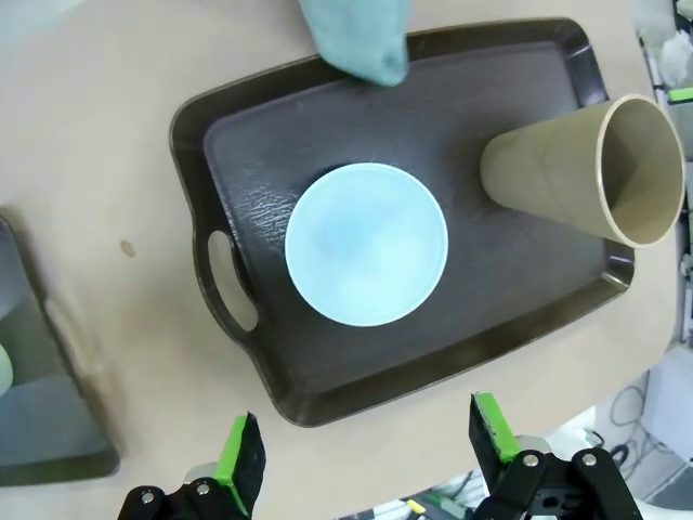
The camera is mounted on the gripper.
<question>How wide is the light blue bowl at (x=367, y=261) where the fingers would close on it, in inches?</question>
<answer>Probably around 4.7 inches.</answer>
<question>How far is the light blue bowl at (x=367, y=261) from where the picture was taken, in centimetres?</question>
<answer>About 28.3 centimetres.</answer>
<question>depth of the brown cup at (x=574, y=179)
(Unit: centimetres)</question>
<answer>Estimated at 19.3 centimetres.</answer>
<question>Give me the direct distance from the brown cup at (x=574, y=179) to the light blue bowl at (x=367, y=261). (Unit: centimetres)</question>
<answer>15.2 centimetres</answer>
